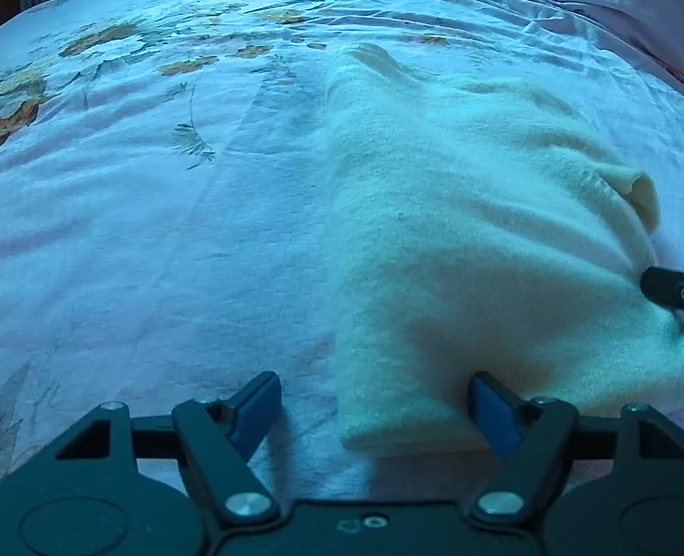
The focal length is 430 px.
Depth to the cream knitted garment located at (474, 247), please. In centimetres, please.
From the viewpoint of this photo, the cream knitted garment located at (474, 247) is 15.6 centimetres away.
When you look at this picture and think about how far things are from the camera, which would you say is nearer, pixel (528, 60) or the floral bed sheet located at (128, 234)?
In this photo, of pixel (528, 60) and the floral bed sheet located at (128, 234), the one closer to the camera is the floral bed sheet located at (128, 234).
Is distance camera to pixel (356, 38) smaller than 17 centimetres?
no
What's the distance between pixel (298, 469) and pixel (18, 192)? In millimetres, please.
The distance from pixel (298, 469) to pixel (18, 192) is 268 millimetres.
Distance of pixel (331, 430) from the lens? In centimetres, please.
Measured from the camera, pixel (331, 430) is 14.4 centimetres away.
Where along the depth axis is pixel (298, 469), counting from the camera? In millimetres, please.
Pixel (298, 469) appears at a camera distance of 136 millimetres.
